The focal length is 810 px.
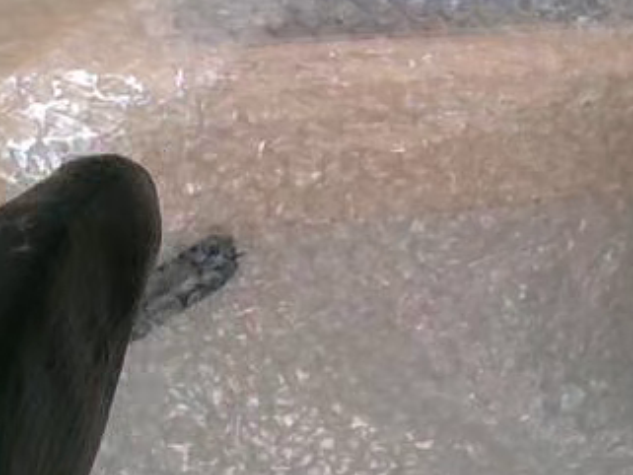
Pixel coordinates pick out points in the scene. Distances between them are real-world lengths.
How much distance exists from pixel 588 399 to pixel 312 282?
109 mm

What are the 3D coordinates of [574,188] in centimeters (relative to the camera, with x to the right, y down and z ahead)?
(8.6, -1.6, 25.9)

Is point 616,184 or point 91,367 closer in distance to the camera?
point 91,367

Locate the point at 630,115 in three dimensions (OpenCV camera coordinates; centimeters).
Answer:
(10.4, -4.0, 25.5)

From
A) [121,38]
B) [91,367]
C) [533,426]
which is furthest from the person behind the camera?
[533,426]

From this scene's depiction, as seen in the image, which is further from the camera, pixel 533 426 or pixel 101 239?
pixel 533 426

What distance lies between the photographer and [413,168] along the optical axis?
0.251 metres

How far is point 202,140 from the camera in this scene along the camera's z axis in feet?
0.799

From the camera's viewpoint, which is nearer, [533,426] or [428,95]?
[428,95]

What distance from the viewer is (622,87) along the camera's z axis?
253mm

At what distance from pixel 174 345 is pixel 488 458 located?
11.6cm

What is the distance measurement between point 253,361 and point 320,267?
0.127 ft

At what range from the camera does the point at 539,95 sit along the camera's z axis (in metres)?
0.250

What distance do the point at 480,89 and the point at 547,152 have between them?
0.031 meters

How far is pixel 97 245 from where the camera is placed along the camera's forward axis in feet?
0.280

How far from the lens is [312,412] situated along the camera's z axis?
0.275 m

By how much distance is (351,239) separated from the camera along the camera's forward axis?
0.841 feet

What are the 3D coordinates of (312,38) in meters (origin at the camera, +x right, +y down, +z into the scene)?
(-0.001, -0.063, 0.247)

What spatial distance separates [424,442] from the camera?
28.2 cm

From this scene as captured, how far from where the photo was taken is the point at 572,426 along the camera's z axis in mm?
286

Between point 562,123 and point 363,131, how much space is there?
0.215 feet

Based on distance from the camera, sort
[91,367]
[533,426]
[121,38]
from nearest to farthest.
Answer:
[91,367], [121,38], [533,426]

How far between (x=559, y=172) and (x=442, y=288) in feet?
0.177
